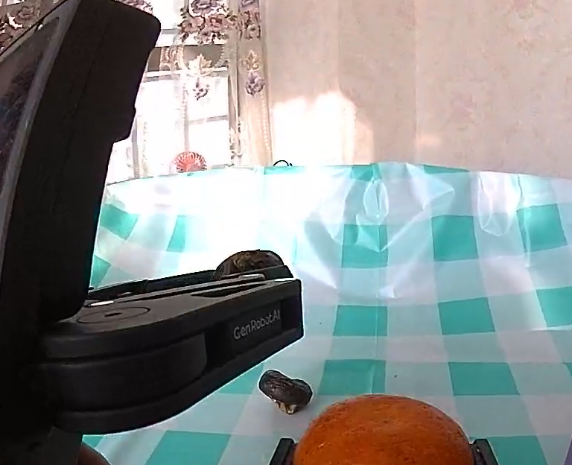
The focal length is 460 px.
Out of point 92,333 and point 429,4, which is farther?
point 429,4

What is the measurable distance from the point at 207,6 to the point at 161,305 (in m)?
1.366

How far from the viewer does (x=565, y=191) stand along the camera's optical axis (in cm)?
49.5

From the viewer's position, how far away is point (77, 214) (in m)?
0.093

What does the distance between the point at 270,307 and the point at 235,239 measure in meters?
0.464

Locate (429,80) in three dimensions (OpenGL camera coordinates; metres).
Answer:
(0.338, 0.400, -1.086)

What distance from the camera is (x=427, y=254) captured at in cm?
52.8

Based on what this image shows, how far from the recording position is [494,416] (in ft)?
0.981

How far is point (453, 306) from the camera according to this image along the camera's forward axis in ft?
1.562

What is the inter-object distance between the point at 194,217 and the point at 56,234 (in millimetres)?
527

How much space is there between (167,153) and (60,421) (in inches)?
57.04

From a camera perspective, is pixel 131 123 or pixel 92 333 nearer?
pixel 92 333

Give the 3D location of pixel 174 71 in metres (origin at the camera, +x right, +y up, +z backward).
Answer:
(-0.349, 0.496, -1.315)

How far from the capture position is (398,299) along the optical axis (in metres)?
0.511

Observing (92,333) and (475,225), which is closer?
(92,333)

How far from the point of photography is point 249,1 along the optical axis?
1.247m

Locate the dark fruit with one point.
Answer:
[248, 263]

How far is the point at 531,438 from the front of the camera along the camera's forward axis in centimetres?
26.5
